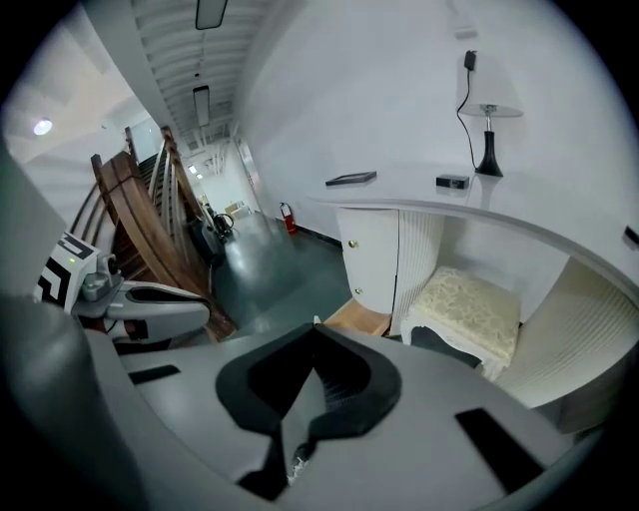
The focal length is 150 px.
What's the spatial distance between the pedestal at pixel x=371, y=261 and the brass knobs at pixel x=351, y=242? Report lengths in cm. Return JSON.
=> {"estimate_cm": 9.3}
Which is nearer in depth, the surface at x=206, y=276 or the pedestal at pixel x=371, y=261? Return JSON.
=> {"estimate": "pedestal at pixel x=371, y=261"}
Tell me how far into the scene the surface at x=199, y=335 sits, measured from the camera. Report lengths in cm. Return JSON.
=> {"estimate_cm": 101.4}
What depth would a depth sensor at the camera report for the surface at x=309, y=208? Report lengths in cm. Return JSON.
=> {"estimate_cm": 177.9}
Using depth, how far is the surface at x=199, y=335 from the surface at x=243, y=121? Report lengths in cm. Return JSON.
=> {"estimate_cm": 342.8}
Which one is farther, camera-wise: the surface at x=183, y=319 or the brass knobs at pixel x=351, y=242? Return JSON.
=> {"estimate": "brass knobs at pixel x=351, y=242"}
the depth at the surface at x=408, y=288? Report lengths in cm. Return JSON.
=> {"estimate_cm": 49.5}
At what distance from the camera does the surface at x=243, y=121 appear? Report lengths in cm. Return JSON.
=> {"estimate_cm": 216.4}
